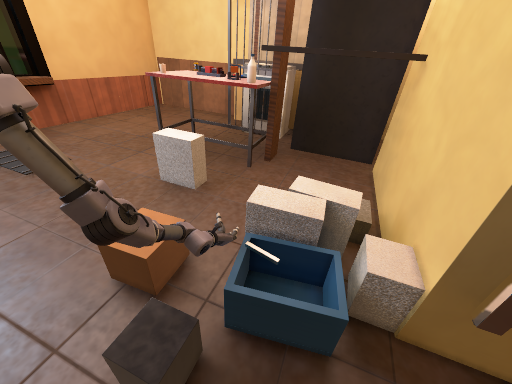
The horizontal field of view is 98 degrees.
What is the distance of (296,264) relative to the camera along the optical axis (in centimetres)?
107.0

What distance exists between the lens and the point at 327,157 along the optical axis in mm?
2681

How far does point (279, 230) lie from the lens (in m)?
1.075

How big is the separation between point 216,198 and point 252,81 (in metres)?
1.069

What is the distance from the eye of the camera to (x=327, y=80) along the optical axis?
2.349 metres

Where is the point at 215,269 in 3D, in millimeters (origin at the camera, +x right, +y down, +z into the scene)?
(-217, 416, 1196)

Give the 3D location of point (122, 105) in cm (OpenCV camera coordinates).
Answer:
(-233.4, -151.2, 389.5)

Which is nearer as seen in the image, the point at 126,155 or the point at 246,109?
the point at 126,155

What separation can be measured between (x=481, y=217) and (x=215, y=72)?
235.6cm

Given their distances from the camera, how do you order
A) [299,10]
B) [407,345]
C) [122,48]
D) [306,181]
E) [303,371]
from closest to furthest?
[303,371] < [407,345] < [306,181] < [299,10] < [122,48]

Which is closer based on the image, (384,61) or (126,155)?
(384,61)

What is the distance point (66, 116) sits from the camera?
3.149 m

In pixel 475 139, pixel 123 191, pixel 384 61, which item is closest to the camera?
pixel 475 139

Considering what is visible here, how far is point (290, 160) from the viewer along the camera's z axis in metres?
2.531

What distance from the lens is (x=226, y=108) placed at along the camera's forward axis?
418.7 cm

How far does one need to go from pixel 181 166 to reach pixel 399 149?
1.659m

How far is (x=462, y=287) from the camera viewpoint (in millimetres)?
735

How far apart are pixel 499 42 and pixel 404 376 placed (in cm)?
123.8

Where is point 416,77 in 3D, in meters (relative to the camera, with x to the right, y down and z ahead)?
(1.200, -0.856, 1.667)

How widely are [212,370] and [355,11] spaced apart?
109.92 inches

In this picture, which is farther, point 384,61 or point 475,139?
point 384,61

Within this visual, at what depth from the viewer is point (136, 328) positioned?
71.6 centimetres

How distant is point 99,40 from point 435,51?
4.170m
